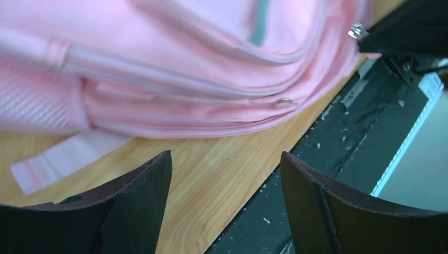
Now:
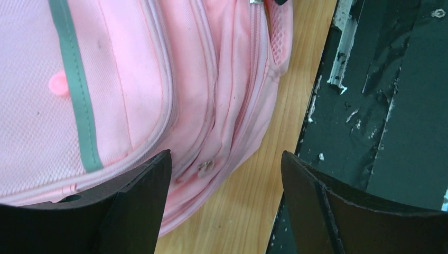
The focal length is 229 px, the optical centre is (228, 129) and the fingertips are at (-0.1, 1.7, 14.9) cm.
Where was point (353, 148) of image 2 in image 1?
[336, 150]
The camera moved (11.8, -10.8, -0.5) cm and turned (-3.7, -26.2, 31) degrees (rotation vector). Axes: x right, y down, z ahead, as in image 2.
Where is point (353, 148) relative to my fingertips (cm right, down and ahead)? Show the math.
Same point in image 1: (336, 150)
Lens distortion: small
With the camera's turn undone = (336, 150) rotated by (3.7, 26.2, -31) degrees = (498, 20)
Disparity in x = 498 - 353 = 145 px
Pixels from centre = 498 - 228 = 270 px
Depth = (focal length · move right - pixels from centre · move ahead) / disparity = (229 · 11.8 - 270 · (-0.5)) / 145 = (2702.2 - (-135)) / 145 = 2837.2 / 145 = 19.6 cm
Right of the camera = (x - centre x) · depth / focal length = (353 - 228) · 19.6 / 229 = 10.7 cm
Down from the camera = (y - centre y) · depth / focal length = (148 - 129) · 19.6 / 229 = 1.6 cm
From the fingertips = (right, down, depth) - fingertips = (10.7, 1.6, 19.6) - (-0.1, 1.7, 14.9) = (10.8, -0.1, 4.7) cm
Between the fingers? no
